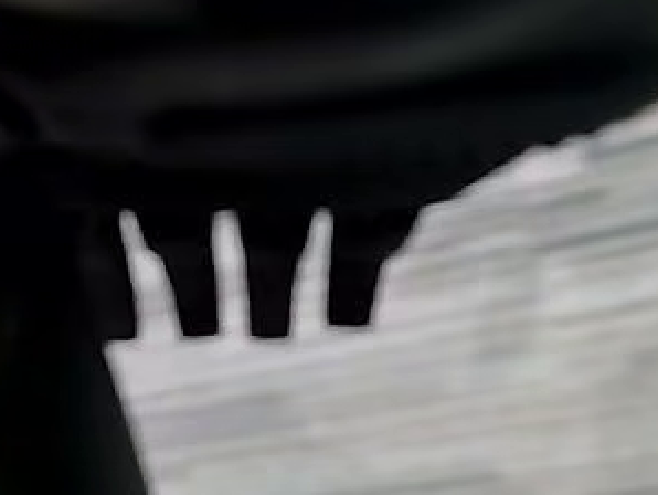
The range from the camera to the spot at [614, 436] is 53.3 cm.
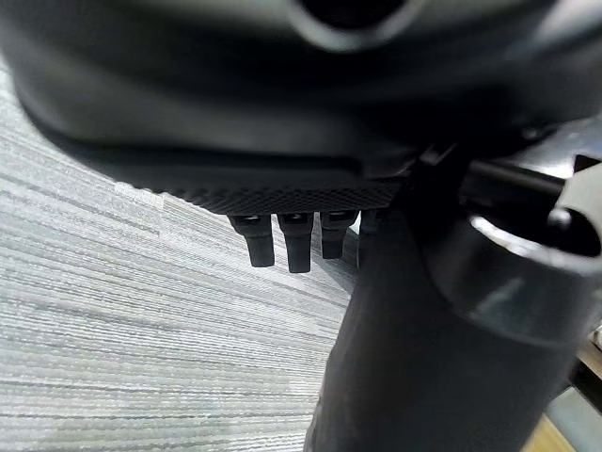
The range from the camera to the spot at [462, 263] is 5.7 cm.
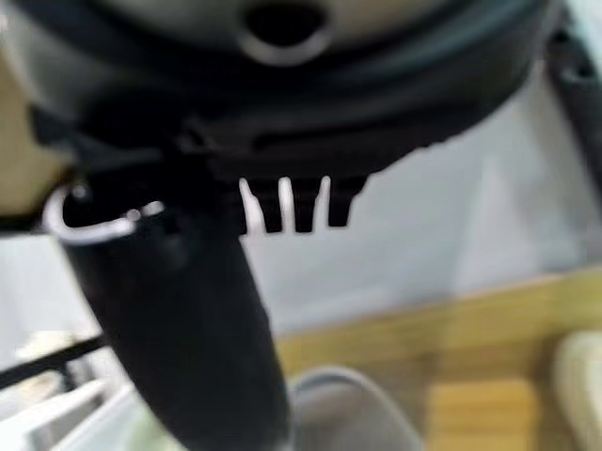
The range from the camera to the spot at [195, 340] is 6.8 cm.
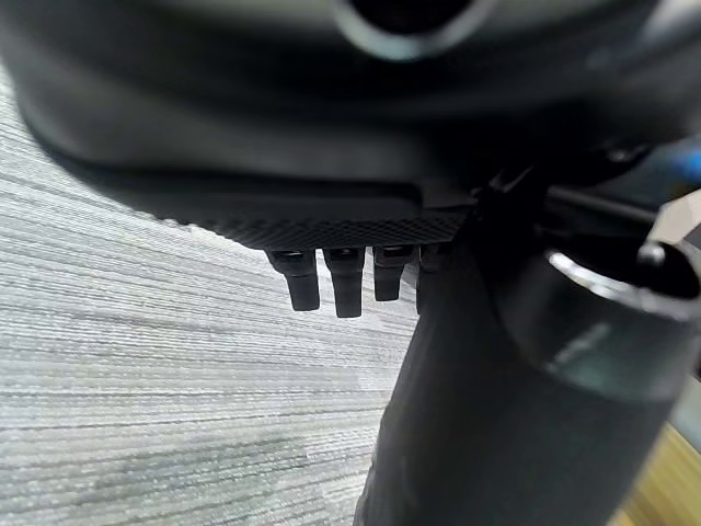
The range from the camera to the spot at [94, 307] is 25.5 cm.
